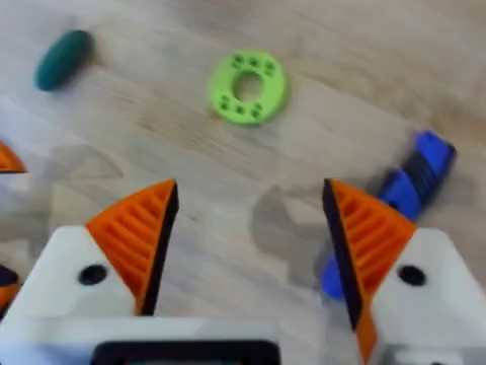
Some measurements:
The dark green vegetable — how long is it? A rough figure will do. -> close to 0.09 m
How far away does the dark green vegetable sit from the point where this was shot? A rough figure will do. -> Its depth is about 0.46 m.
